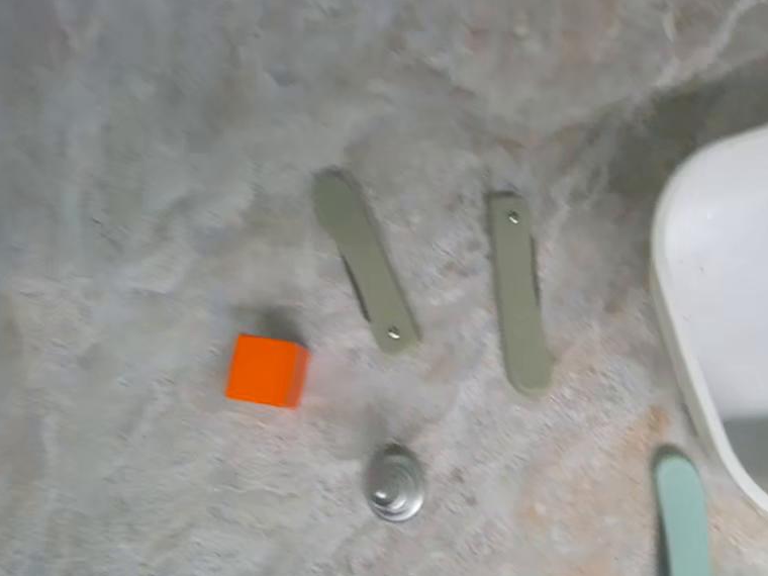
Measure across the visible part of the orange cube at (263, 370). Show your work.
True size ≈ 3.5 cm
Edge pixels: (230, 364), (305, 378)
Size in the image = √((305 − 230)² + (378 − 364)²) = 76 px
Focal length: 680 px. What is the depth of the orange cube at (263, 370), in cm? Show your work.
Depth = focal length × true size ÷ size in the image = 680 × 3.5 ÷ 76 = 31.3 cm
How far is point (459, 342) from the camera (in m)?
0.35
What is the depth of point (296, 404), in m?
0.34
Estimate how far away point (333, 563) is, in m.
0.33
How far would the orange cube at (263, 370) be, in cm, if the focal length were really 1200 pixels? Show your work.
Depth = focal length × true size ÷ size in the image = 1200 × 3.5 ÷ 76 = 55.3 cm
